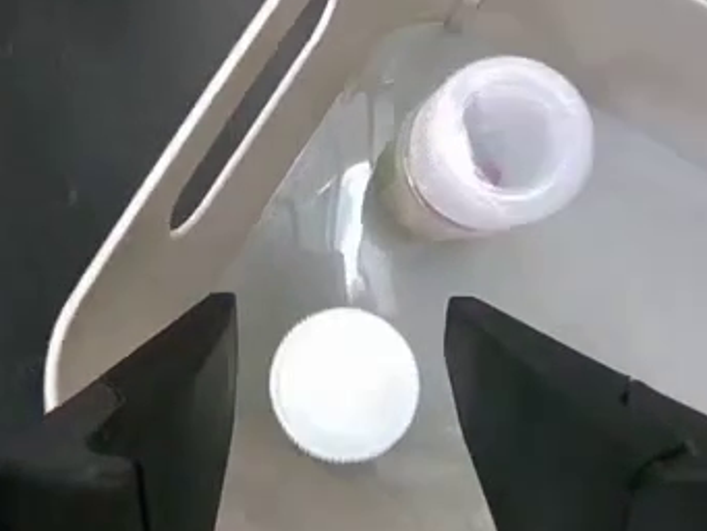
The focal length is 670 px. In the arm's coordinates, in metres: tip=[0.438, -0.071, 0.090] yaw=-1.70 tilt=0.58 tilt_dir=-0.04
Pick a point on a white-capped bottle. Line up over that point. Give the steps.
White-capped bottle: at (345, 384)
Spot straight below the gripper: (343, 326)
Gap right in the image ≈ 0.000 m
Gap up in the image ≈ -0.010 m
Image right, in the arm's axes = (cos(yaw), sin(yaw)) = (cos(-1.70), sin(-1.70)) = (-0.129, -0.992)
Image up, in the arm's axes = (-sin(yaw), cos(yaw)) = (0.992, -0.129)
Move = gap right * image right + gap up * image up = 0.000 * (-0.129, -0.992) + (-0.010) * (0.992, -0.129) = (-0.010, 0.001) m
Goal = tip + move = (0.438, -0.071) + (-0.010, 0.001) = (0.428, -0.070) m
Distance to move = sqrt((-0.010)^2 + 0.001^2) = 0.010 m
Already lined up (within 0.02 m)? 0.010 < 0.02, so yes
